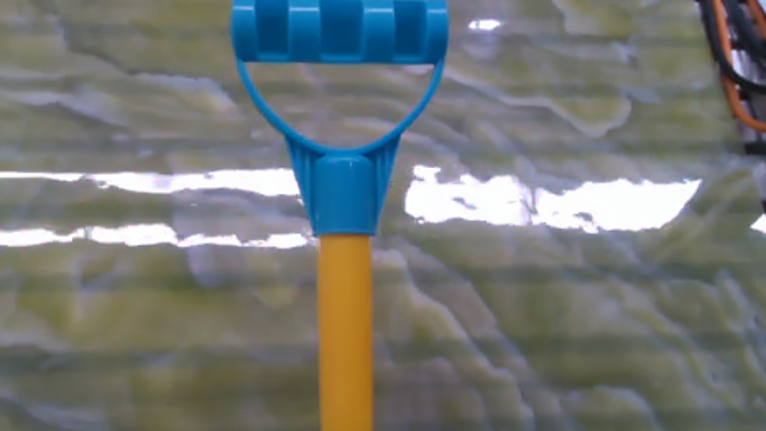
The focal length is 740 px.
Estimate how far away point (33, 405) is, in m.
0.337
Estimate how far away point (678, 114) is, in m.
0.452
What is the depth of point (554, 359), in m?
0.375
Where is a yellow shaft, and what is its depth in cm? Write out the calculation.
Location: (346, 283)
Endpoints: (319, 357), (371, 356)
Size in pixels = √((371 - 319)² + (357 - 356)²) = 52 px
Real size ≈ 1.1 cm
Depth = focal length × real size / size in pixels = 740 × 1.1 / 52 = 15.7 cm
